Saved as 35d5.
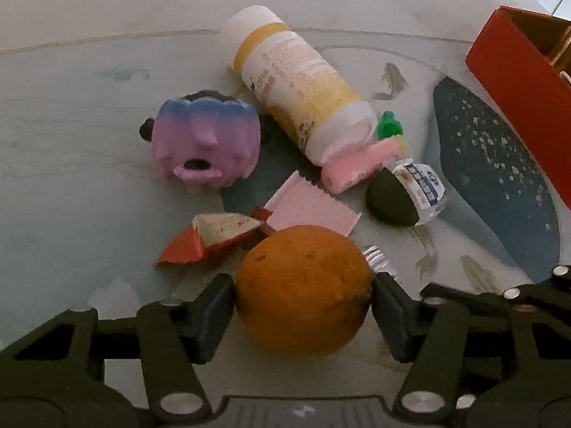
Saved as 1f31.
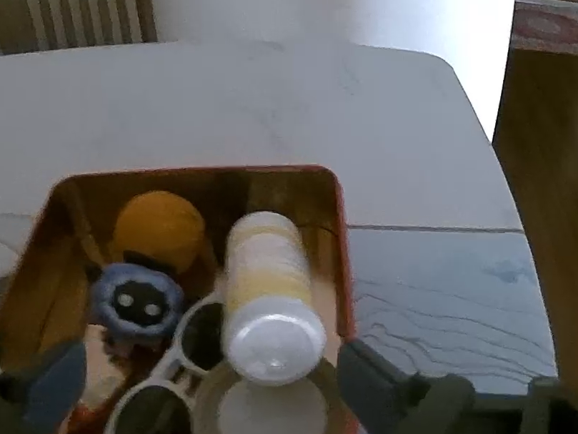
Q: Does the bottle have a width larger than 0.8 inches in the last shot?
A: yes
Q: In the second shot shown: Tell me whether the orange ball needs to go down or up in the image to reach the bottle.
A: down
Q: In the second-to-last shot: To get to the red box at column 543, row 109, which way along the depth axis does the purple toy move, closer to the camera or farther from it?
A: farther
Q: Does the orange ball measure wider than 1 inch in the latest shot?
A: yes
